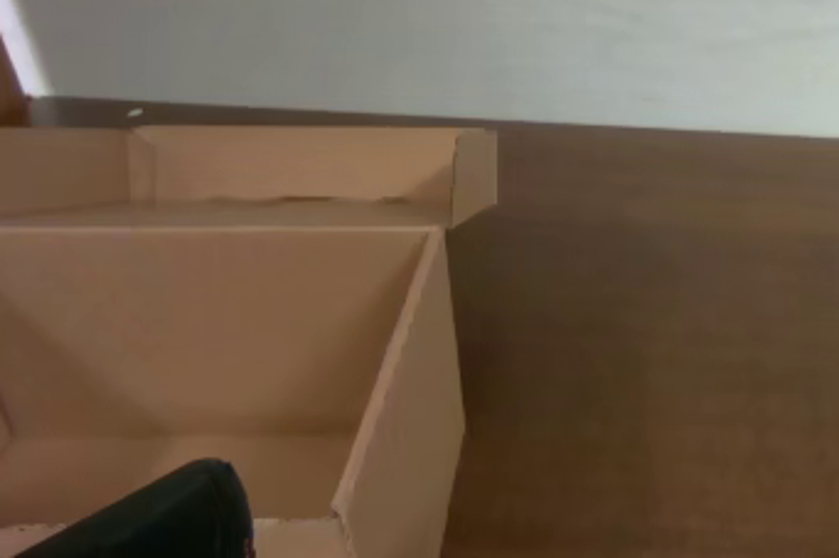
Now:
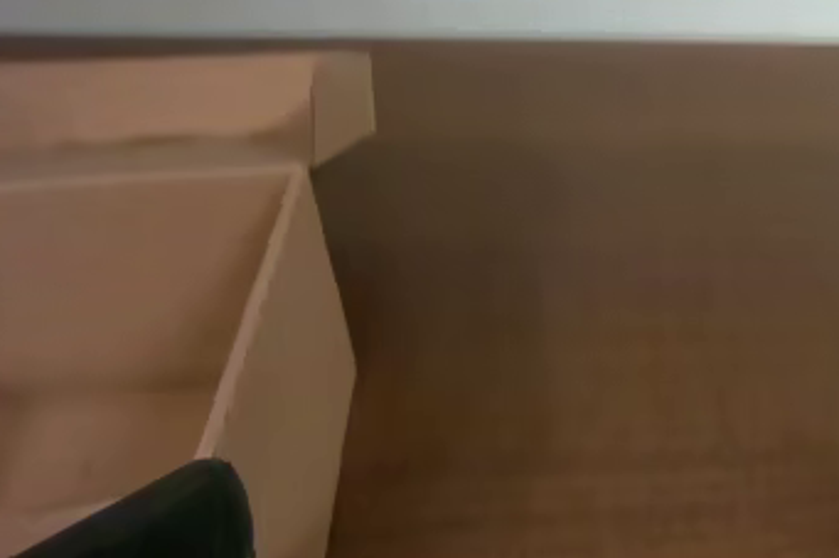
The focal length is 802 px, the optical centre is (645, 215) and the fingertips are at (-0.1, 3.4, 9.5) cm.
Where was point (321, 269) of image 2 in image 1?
[446, 327]
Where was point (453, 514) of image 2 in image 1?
out of view
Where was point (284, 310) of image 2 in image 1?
[418, 357]
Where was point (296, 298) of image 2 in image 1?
[424, 353]
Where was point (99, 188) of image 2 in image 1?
[259, 232]
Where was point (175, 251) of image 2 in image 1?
[317, 299]
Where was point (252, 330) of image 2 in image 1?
[390, 378]
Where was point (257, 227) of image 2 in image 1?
[394, 280]
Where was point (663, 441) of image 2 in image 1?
[765, 527]
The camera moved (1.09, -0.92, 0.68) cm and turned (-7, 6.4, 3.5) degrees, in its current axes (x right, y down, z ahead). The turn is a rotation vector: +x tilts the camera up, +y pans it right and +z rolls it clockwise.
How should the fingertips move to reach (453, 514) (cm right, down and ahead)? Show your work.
Same point in image 1: out of view, so can't triangulate
Depth: about 28.3 cm
Right of the camera = (x - centre x) * depth / focal length = (453 - 645) * 28.3 / 802 = -6.8 cm
Down from the camera = (y - centre y) * depth / focal length = (514 - 215) * 28.3 / 802 = 10.6 cm
From the fingertips = (right, down, depth) - fingertips = (-6.8, 10.6, 28.3) - (-0.1, 3.4, 9.5) = (-6.7, 7.2, 18.8) cm
Between the fingers? no
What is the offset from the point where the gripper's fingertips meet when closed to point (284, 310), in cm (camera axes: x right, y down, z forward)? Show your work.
Same point in image 1: (418, 357)
Lens distortion: small
Corrected for the turn = (418, 357) rotated by (7, -6.4, -3.5) degrees = (328, 278)
Parallax in x = 328 - 284 = 44 px
Pixels from centre = 328 - 645 = -317 px
Depth = (focal length * move right - pixels from centre * move ahead) / parallax = (802 * 1.09 - (-317) * 0.68) / 44 = (874.18 - (-215.56)) / 44 = 1089.74 / 44 = 24.8 cm
Right of the camera: about -11.3 cm
Down from the camera: about 3.0 cm
From the fingertips = (right, down, depth) - fingertips = (-11.3, 3.0, 24.8) - (-0.1, 3.4, 9.5) = (-11.2, -0.4, 15.3) cm
Between the fingers? no
